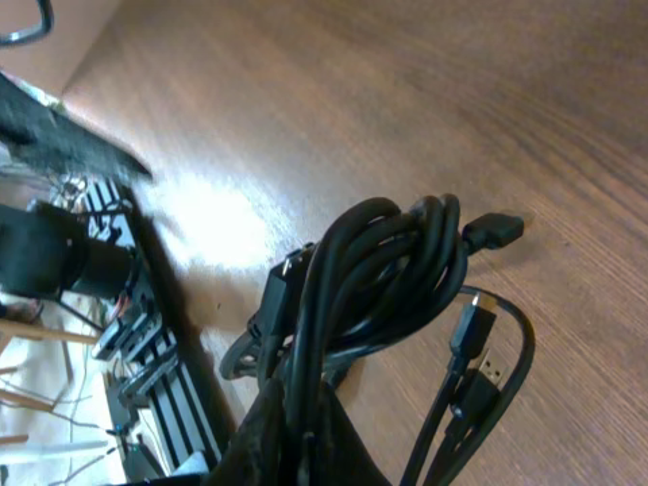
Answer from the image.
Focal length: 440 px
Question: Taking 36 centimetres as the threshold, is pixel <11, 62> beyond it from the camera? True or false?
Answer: True.

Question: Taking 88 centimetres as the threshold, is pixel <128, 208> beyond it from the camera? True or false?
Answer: False.

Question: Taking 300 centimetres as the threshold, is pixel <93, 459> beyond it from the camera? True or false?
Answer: False.

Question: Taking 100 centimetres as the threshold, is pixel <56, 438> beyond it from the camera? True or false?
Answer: True.

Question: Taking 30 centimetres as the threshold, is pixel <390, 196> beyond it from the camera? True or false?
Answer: True.

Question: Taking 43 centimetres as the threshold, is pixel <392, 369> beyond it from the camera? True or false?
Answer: False.

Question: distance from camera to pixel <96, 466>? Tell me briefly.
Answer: Around 160.5 centimetres.

